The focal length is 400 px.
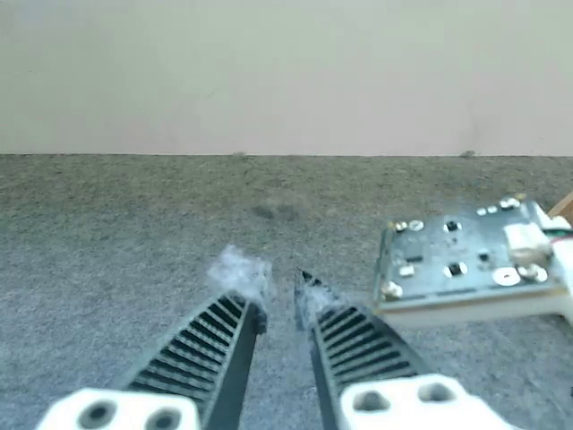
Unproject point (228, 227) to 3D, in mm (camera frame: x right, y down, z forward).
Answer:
(-49, 12, 344)

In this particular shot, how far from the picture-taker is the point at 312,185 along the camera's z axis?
408 mm

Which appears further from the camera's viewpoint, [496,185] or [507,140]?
[507,140]

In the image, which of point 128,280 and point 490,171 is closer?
point 128,280

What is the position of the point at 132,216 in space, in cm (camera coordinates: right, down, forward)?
(-13.3, 0.3, 35.0)

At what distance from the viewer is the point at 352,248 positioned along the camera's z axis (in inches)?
12.96

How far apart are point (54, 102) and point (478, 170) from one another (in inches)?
17.74

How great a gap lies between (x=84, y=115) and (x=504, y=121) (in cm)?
45.5

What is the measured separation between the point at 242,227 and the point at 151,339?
0.124 meters

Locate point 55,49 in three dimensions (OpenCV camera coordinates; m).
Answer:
(-0.218, -0.155, 0.384)

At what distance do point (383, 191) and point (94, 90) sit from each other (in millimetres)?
307

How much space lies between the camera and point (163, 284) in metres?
0.288

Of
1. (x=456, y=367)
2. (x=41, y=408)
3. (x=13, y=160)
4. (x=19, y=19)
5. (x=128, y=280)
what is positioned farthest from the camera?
(x=13, y=160)

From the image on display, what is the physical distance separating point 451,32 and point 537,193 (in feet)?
0.589

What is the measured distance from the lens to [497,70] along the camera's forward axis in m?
0.420

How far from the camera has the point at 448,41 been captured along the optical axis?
0.400 meters

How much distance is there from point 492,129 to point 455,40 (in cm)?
11.6

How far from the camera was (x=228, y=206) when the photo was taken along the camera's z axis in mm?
370

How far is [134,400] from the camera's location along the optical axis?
0.246ft

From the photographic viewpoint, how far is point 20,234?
322 millimetres

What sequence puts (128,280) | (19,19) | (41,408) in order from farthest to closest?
(19,19) > (128,280) > (41,408)

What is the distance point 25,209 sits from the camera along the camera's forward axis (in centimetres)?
35.0

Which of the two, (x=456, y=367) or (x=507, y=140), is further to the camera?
(x=507, y=140)
